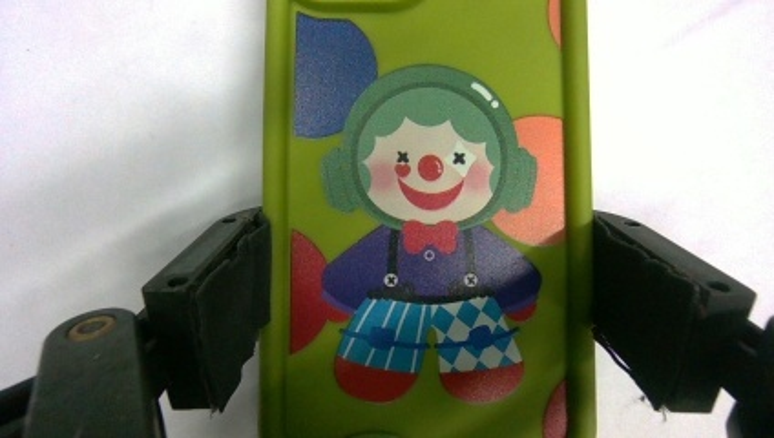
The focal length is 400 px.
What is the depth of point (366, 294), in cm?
8.0
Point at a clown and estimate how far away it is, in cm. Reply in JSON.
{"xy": [429, 227], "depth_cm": 8.1}
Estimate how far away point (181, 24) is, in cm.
10.7
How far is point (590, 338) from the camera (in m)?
0.079
